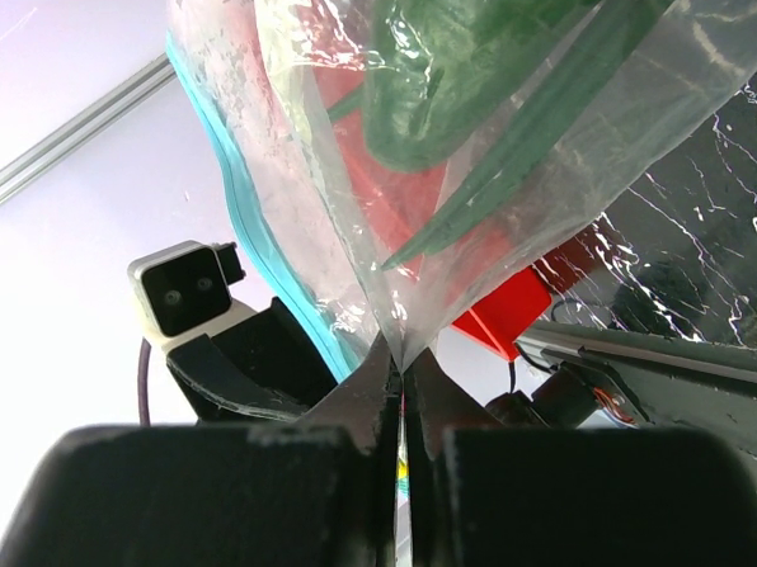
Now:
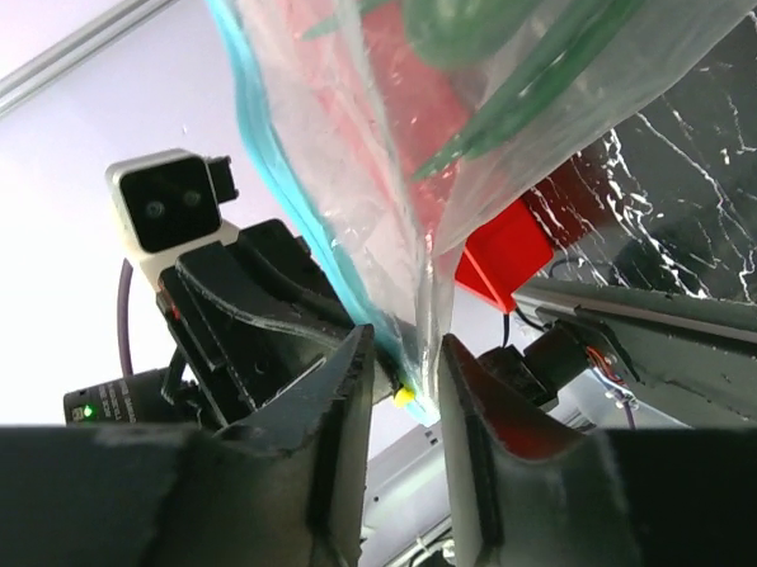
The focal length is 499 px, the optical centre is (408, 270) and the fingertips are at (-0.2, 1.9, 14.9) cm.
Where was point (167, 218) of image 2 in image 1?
[183, 304]
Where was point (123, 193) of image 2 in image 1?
[145, 286]
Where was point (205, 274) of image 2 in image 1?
[193, 368]
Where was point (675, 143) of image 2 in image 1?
[651, 202]
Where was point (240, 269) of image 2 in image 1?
[228, 360]
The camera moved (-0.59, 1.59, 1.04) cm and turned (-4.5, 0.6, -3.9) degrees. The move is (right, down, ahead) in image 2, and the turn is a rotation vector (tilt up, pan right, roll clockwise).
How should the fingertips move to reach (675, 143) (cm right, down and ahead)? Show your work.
Match in image 1: (651, 202)
Lens distortion: small
With the camera's turn undone = (651, 202) rotated by (4.5, -0.6, 3.9) degrees = (653, 179)
Disparity in y = 179 - 143 = 36 px
Pixels from centre = 179 - 270 = -91 px
Depth = (focal length · move down - pixels from centre · move ahead) / disparity = (499 · 1.59 - (-91) · 1.04) / 36 = (793.41 - (-94.64)) / 36 = 888.05 / 36 = 24.7 cm
Right of the camera = (x - centre x) · depth / focal length = (675 - 408) · 24.7 / 499 = 13.2 cm
Down from the camera = (y - centre y) · depth / focal length = (143 - 270) · 24.7 / 499 = -6.3 cm
From the fingertips = (right, down, depth) - fingertips = (13.2, -6.3, 24.7) - (-0.2, 1.9, 14.9) = (13.4, -8.2, 9.8) cm
Would the fingertips close on that exact spot? no
